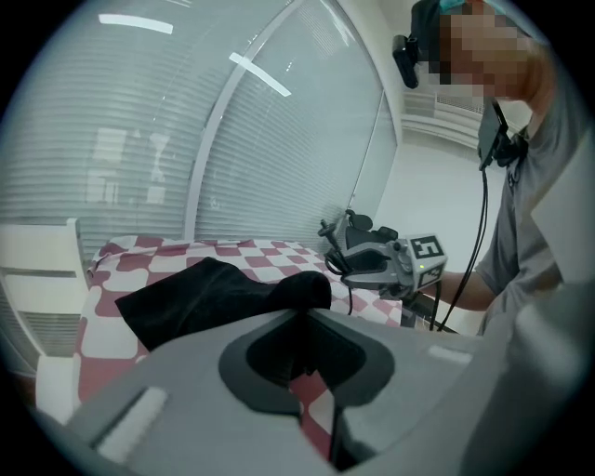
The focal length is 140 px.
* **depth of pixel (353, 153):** 90.9 centimeters
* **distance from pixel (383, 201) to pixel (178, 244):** 231.8 centimeters
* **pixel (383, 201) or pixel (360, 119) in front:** Pixel (360, 119)
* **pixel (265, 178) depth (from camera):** 54.0 centimeters
